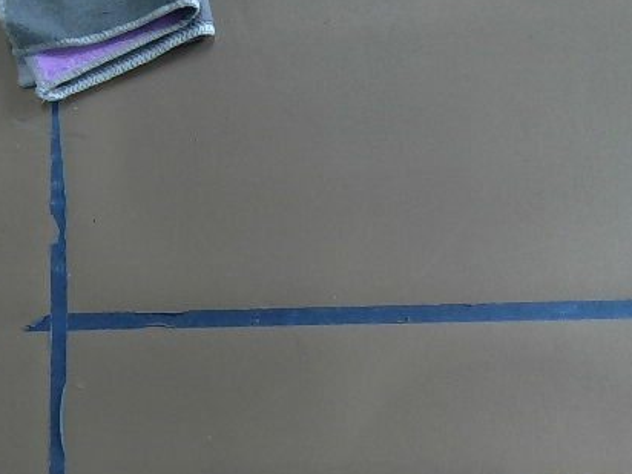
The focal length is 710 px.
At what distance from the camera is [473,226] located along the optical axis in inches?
15.53

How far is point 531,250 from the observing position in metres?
0.392

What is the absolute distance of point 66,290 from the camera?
40.0 centimetres

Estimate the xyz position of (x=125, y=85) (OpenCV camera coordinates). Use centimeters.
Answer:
(-11.1, -8.8, 41.2)

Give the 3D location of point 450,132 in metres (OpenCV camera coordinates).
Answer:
(0.074, -0.057, 0.401)

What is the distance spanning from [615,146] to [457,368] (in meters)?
0.147

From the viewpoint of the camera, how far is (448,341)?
0.388 metres

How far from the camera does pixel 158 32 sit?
0.403m

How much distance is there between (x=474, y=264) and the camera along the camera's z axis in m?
0.392

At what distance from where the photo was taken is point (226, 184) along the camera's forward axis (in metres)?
0.403

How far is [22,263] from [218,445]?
0.155m

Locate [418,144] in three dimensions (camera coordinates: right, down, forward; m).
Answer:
(0.056, -0.051, 0.401)

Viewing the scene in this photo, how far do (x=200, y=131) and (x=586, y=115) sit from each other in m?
0.213

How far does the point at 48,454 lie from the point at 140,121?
198mm

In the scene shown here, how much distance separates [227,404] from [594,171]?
0.778ft

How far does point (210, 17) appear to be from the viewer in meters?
0.406

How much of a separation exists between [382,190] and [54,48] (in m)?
0.204

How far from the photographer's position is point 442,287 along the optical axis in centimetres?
39.1
